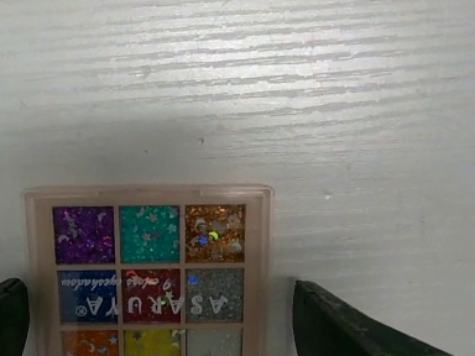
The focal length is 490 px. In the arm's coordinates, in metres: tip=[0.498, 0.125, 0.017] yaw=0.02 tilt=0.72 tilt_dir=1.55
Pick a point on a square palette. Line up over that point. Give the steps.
Square palette: pixel (147, 298)
Where the gripper would land: (158, 291)
Gap right in the image: about -0.003 m
Gap up in the image: about -0.001 m
Image right, in the arm's axes = (cos(yaw), sin(yaw)) = (cos(0.02), sin(0.02)) = (1.000, 0.020)
Image up, in the arm's axes = (-sin(yaw), cos(yaw)) = (-0.020, 1.000)
Move = gap right * image right + gap up * image up = -0.003 * (1.000, 0.020) + (-0.001) * (-0.020, 1.000) = (-0.003, -0.001) m
Goal = tip + move = (0.498, 0.125) + (-0.003, -0.001) = (0.495, 0.124) m
Distance to move = sqrt((-0.003)^2 + (-0.001)^2) = 0.003 m
Lined up before the move (within 0.02 m)? 0.003 < 0.02, so yes
